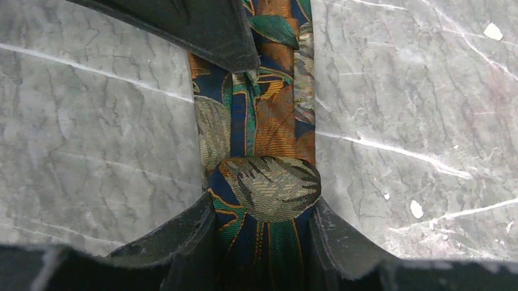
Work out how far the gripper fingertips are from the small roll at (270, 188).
3.0 centimeters
